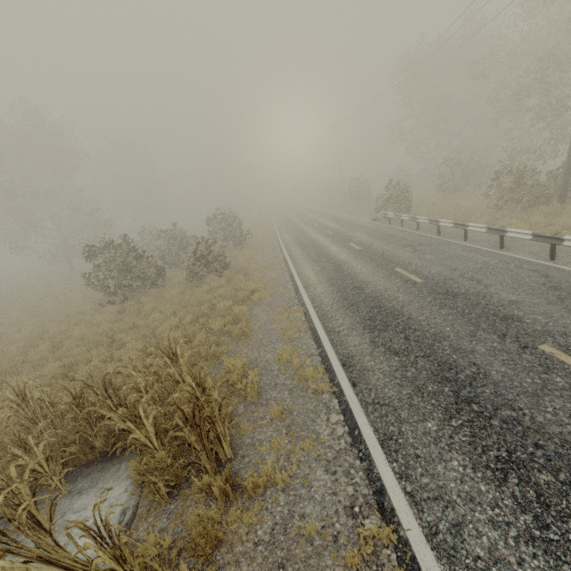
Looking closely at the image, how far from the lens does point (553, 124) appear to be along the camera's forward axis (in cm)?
1730

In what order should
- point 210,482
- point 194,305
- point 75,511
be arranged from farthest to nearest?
point 194,305
point 75,511
point 210,482

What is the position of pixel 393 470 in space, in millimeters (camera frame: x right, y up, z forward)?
(1462, -2497, 3852)

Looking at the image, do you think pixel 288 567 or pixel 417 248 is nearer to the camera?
pixel 288 567

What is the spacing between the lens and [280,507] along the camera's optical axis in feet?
12.8

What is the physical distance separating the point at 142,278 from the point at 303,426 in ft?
47.3

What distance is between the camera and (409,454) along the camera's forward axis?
3994 mm

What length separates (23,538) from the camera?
4633mm

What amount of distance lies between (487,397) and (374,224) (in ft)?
58.1

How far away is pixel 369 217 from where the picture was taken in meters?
25.0

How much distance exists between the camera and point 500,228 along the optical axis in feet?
34.4

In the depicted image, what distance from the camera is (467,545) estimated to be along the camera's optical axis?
294 cm

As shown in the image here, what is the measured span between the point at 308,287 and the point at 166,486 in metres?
8.00

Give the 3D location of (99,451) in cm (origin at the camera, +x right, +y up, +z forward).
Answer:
(-386, -345, 592)

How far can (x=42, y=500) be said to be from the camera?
5164mm

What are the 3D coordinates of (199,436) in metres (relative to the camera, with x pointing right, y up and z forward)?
(-1.32, -2.32, 4.38)

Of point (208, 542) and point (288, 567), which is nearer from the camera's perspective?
point (288, 567)

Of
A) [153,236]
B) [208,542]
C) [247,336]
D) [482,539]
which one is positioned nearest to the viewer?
[482,539]

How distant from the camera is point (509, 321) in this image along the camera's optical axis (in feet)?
20.2

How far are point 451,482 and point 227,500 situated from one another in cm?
304
